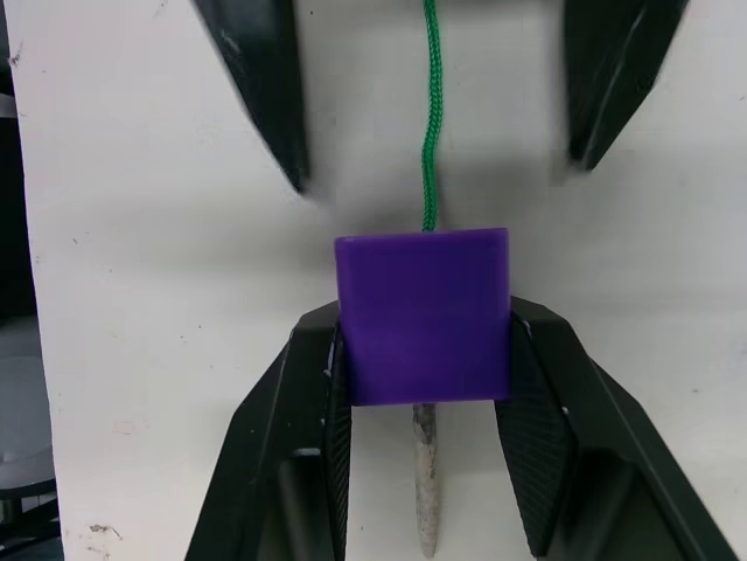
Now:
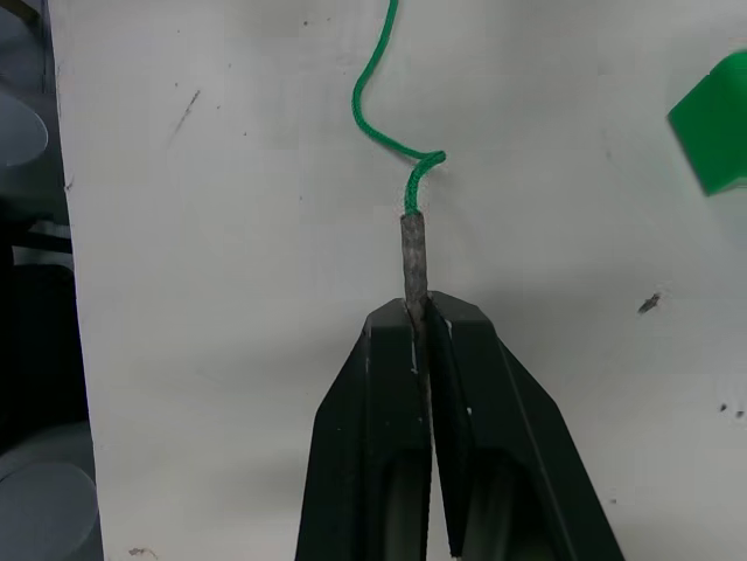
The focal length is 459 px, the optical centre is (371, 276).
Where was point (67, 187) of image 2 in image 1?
[12, 59]
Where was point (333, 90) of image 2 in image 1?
out of view
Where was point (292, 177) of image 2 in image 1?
[326, 92]
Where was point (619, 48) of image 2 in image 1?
out of view
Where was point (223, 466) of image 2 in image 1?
[208, 455]
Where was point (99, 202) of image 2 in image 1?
[58, 90]
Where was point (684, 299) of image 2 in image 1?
out of view
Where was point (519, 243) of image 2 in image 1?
[619, 234]
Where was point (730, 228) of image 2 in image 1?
out of view
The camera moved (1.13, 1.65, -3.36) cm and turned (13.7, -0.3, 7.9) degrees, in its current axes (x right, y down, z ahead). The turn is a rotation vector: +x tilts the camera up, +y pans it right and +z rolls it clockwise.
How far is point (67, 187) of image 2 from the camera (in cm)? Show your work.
In image 1: (12, 59)
Lens distortion: small
Corrected for the turn = (12, 59) rotated by (-13.7, 0.3, -7.9) degrees = (22, 228)
Disparity in x = 22 - 67 = -45 px
Pixels from centre = 22 - 371 = -349 px
Depth = (focal length * move right - pixels from centre * move ahead) / disparity = (459 * 1.13 - (-349) * (-3.36)) / (-45) = (518.67 - 1172.64) / (-45) = -653.97 / (-45) = 14.5 cm
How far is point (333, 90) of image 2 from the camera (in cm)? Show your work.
In image 1: out of view, so can't triangulate
Depth by eye ~ 14.8 cm
